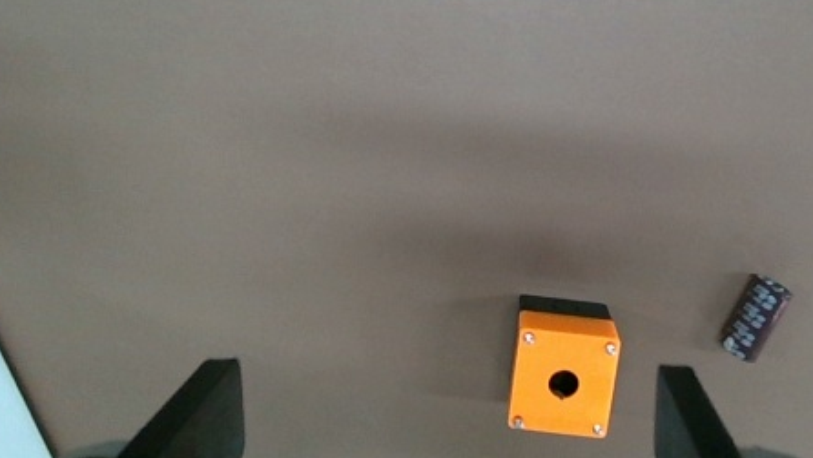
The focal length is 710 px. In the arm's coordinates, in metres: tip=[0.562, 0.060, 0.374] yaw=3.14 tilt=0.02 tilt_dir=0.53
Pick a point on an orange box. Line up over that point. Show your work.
Orange box: at (567, 349)
Where the gripper would land: (492, 140)
Offset right in the picture ≈ 0.052 m
Offset up in the picture ≈ -0.144 m
Picture right, in the arm's axes = (cos(yaw), sin(yaw)) = (cos(3.14), sin(3.14)) = (-1.000, 0.002)
Picture up, in the arm's axes = (-sin(yaw), cos(yaw)) = (-0.002, -1.000)
Move = offset right × picture right + offset up × picture up = 0.052 × (-1.000, 0.002) + (-0.144) × (-0.002, -1.000) = (-0.052, 0.144) m
Target = tip + move = (0.562, 0.060) + (-0.052, 0.144) = (0.510, 0.204) m
Distance to move = √((-0.052)² + 0.144²) = 0.153 m
Already lined up (within 0.02 m)? 0.153 ≥ 0.02, so no
